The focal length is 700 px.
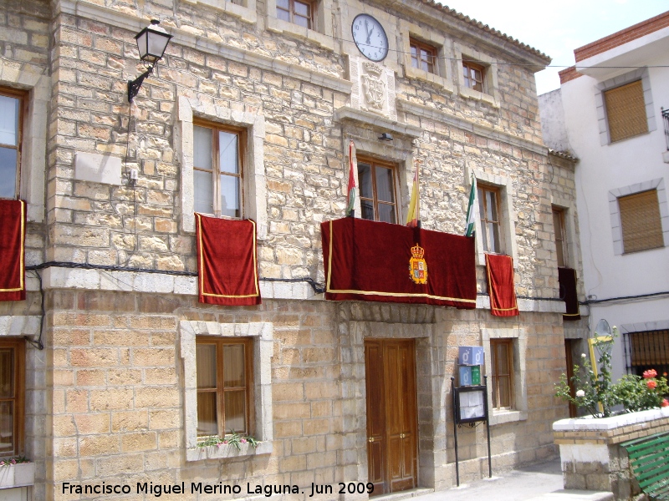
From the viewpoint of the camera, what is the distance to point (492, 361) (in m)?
12.0

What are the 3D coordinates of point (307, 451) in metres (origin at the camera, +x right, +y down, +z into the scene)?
(-0.35, 2.56, 8.95)

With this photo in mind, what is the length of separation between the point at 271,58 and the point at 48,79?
290cm

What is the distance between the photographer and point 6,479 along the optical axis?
6895 mm

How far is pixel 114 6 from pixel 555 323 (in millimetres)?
9477

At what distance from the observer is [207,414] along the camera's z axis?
27.1 ft

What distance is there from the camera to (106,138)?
7828 mm

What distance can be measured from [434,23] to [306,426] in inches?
282

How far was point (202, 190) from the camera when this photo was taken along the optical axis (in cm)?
868

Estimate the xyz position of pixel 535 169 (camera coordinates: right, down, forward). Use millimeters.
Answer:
(3878, -1572, 13570)

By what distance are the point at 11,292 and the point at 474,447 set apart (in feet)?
24.1

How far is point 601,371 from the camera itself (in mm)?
9758

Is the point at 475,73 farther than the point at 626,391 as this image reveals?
Yes

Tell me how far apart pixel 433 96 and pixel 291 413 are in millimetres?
5895

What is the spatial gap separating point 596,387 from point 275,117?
18.7 ft

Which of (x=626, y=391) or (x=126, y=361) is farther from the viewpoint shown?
(x=626, y=391)

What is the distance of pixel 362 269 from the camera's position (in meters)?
9.16

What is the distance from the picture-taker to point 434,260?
33.6ft

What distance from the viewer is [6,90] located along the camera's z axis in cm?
759

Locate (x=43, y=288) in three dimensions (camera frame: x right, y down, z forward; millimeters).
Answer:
(-3010, 394, 7289)

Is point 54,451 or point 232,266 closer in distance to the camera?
point 54,451

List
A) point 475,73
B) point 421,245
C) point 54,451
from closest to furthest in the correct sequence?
point 54,451 → point 421,245 → point 475,73

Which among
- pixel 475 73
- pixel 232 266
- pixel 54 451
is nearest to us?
pixel 54 451
